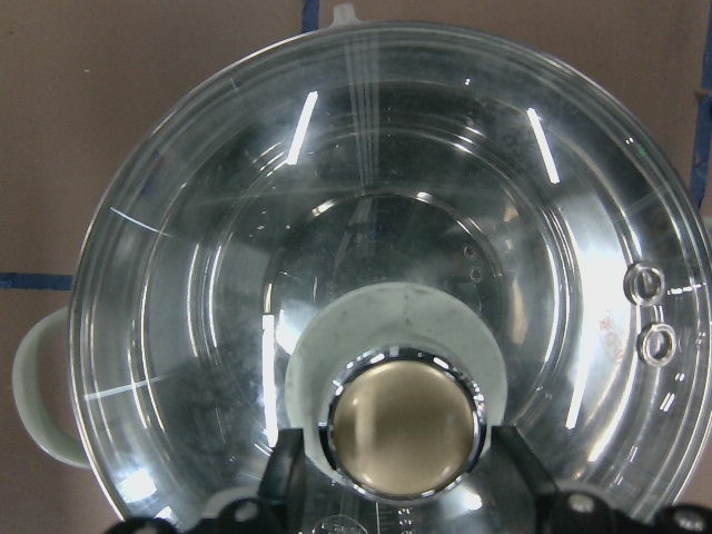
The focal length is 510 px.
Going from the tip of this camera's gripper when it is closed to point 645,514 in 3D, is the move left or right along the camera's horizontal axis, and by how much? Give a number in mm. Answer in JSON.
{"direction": "right", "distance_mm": 45}

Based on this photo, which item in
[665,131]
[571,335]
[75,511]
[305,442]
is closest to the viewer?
[305,442]

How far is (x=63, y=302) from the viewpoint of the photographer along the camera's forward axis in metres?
0.326

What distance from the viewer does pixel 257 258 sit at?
280 mm

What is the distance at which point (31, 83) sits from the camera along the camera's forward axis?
309mm

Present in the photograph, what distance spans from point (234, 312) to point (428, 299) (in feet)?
0.504

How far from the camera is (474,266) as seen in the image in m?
0.290

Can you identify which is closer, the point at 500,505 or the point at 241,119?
the point at 500,505

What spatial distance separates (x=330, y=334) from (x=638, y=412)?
137mm

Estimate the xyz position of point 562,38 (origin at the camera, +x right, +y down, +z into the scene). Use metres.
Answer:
(0.118, -0.133, 0.304)

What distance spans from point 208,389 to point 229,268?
0.206ft

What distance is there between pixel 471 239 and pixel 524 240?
0.095 ft

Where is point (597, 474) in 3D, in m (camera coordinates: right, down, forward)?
(0.098, 0.088, 0.213)

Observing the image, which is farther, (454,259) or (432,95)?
(454,259)

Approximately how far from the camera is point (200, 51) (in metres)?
0.306

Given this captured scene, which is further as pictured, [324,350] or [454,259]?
[454,259]

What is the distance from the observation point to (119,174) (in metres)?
0.180

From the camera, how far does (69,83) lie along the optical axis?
30.9 cm

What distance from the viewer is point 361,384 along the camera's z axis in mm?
135

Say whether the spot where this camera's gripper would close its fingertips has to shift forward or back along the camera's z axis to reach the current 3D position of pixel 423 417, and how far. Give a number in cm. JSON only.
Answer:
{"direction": "back", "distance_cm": 2.5}

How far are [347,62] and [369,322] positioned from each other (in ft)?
0.317

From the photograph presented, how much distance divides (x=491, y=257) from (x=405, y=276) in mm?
48

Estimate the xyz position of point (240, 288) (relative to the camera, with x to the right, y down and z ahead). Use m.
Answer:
(-0.066, 0.014, 0.280)

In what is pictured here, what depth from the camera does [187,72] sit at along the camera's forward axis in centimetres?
30.7

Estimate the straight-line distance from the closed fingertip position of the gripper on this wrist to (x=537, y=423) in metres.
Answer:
0.120

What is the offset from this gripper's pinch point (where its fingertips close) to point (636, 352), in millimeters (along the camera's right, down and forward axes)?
(101, -24, 49)

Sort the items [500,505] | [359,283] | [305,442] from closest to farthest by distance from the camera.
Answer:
[500,505] < [305,442] < [359,283]
